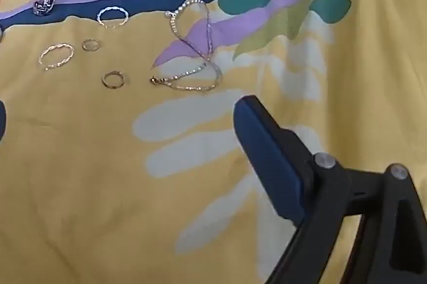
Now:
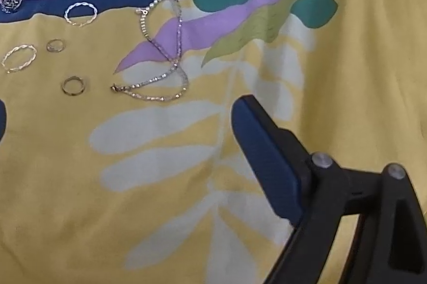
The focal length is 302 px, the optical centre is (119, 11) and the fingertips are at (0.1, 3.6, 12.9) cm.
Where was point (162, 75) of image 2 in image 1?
[197, 68]
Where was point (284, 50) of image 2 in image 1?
[307, 42]
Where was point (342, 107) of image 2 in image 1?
[364, 88]
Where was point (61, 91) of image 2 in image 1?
[102, 85]
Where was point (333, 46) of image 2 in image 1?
[350, 37]
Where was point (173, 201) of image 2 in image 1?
[217, 182]
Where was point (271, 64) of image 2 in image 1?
[295, 57]
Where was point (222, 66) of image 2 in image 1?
[251, 60]
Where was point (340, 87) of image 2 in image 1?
[360, 71]
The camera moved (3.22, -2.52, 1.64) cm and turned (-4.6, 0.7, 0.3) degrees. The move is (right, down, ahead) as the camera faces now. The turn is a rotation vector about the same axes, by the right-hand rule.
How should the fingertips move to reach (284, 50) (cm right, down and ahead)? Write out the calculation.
In image 1: (307, 42)
Lens distortion: significant, but it mostly cancels in the depth
With the camera's turn undone = (307, 42) rotated by (4.6, -0.7, -0.3) degrees = (301, 17)
Disparity in y = 17 - 50 = -33 px
Pixels from centre = 17 - 11 = 6 px
Depth = (focal length * move down - pixels from centre * move ahead) / disparity = (302 * (-2.52) - 6 * 1.64) / (-33) = (-761.04 - 9.84) / (-33) = -770.88 / (-33) = 23.4 cm
Right of the camera ≈ 14.4 cm
Down from the camera ≈ 3.4 cm
Offset = (right, down, depth) - fingertips = (14.4, 3.4, 23.4) - (0.1, 3.6, 12.9) = (14.3, -0.2, 10.5) cm
Between the fingers? no
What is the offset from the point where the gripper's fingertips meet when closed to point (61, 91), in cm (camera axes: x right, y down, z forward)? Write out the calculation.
In image 1: (102, 85)
Lens distortion: small
With the camera's turn undone = (102, 85) rotated by (4.6, -0.7, -0.3) degrees = (99, 60)
Disparity in x = 99 - 61 = 38 px
Pixels from centre = 99 - 119 = -20 px
Depth = (focal length * move right - pixels from centre * move ahead) / disparity = (302 * 3.22 - (-20) * 1.64) / 38 = (972.44 - (-32.8)) / 38 = 1005.24 / 38 = 26.5 cm
Right of the camera ≈ -5.3 cm
Down from the camera ≈ 7.3 cm
Offset = (right, down, depth) - fingertips = (-5.3, 7.3, 26.5) - (0.1, 3.6, 12.9) = (-5.4, 3.7, 13.6) cm
Between the fingers? no
